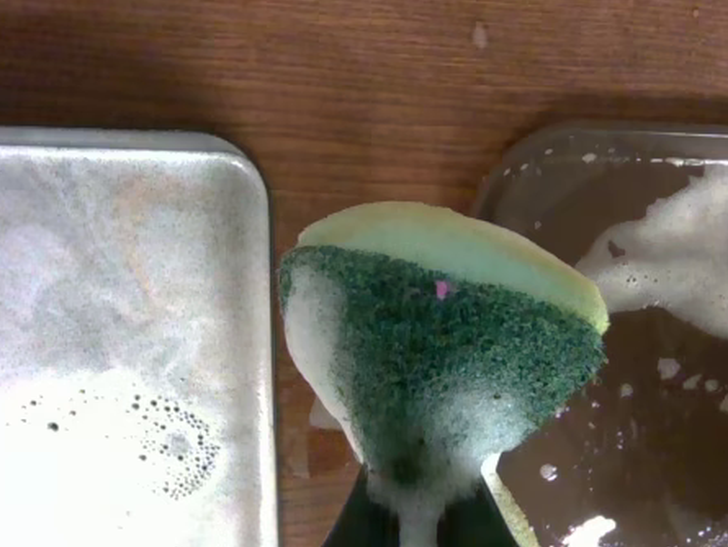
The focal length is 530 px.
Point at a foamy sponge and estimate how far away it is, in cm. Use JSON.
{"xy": [447, 323], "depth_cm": 7.4}
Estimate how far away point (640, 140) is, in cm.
22.8
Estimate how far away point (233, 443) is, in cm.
24.4
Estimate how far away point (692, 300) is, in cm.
24.8
